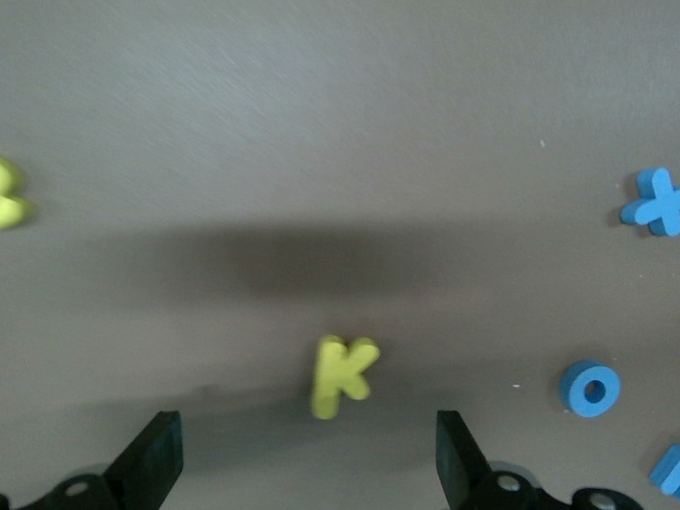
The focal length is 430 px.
Camera-to-point at (522, 487) range? Answer in cm. 10.1 centimeters.
Who's closer to the camera, the point at (132, 329) or the point at (429, 493)? The point at (132, 329).
If I'm looking through this camera, how far away is the point at (40, 82)? Answer in cm. 14.2 centimeters.
